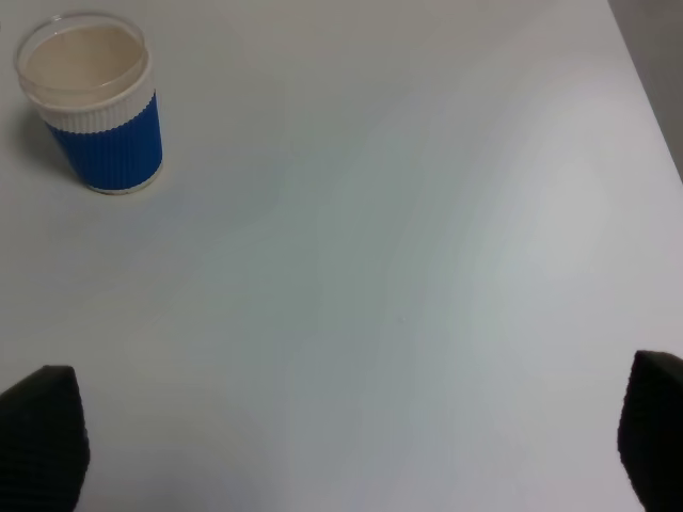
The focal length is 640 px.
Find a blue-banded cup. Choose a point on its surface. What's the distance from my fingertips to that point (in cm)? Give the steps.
Where the fingertips would meet: at (364, 425), depth ≈ 12.0 cm
Blue-banded cup: at (99, 107), depth ≈ 36.4 cm
Forward = object depth − fingertip depth = 36.4 − 12.0 = 24.4 cm
Right of the fingertips ≈ -13.9 cm
Down from the fingertips ≈ -11.7 cm
Straight-line distance = √(forward² + right² + down²) = √(24.4² + (-13.9)² + (-11.7)²) = 30.4 cm
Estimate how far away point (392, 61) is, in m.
0.53
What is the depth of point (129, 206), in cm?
42.9
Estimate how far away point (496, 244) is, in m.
0.42
